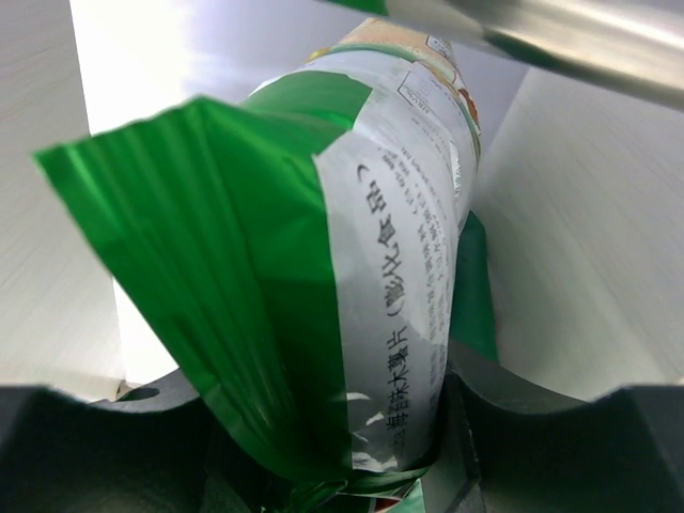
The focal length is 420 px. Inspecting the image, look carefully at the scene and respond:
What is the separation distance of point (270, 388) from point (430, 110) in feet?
0.245

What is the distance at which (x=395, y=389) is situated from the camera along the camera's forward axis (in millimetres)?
78

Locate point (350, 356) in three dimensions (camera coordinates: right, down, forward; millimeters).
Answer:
(1, 16, 71)

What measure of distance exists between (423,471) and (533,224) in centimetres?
16.6

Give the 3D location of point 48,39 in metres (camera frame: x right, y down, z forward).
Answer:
(-0.171, -0.127, 0.237)

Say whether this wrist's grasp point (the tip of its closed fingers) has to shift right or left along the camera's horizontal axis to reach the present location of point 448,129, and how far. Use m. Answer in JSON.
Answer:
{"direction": "right", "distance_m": 0.028}

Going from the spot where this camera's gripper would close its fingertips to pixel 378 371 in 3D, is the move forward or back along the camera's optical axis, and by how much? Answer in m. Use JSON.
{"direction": "back", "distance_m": 0.075}

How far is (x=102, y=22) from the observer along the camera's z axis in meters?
0.344

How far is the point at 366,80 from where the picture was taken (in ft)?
0.308

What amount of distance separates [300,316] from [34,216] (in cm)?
27.3

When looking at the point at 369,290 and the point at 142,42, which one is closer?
the point at 369,290

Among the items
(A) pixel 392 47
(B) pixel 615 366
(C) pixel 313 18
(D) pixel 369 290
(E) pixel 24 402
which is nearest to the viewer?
(E) pixel 24 402

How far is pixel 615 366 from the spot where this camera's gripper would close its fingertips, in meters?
0.102

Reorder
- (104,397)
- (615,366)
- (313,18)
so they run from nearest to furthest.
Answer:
(615,366) → (313,18) → (104,397)

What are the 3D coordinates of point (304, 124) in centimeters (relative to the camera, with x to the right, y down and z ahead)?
(-0.6, -2.0, 6.2)

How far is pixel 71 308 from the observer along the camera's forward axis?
1.079 ft

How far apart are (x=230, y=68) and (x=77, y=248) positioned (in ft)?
0.652

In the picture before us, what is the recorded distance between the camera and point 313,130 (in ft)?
0.201

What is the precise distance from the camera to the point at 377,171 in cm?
6.5

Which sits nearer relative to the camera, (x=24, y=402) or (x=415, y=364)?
(x=24, y=402)

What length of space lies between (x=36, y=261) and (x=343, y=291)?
0.962 ft

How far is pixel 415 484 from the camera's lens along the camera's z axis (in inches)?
4.11

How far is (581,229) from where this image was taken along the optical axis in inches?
7.22

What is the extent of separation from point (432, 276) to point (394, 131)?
2.8cm

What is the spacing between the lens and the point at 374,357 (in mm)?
73

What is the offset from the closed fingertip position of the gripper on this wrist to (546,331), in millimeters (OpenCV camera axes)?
(95, 14, 45)

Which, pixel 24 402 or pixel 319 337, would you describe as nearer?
pixel 24 402
